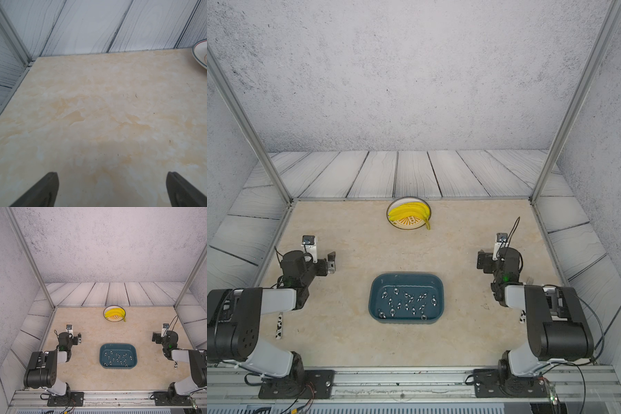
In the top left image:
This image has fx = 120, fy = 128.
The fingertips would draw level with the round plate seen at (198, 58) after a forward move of 25.1 centimetres.
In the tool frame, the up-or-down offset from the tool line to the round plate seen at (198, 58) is 5.9 centimetres up.
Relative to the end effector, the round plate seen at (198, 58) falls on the right.
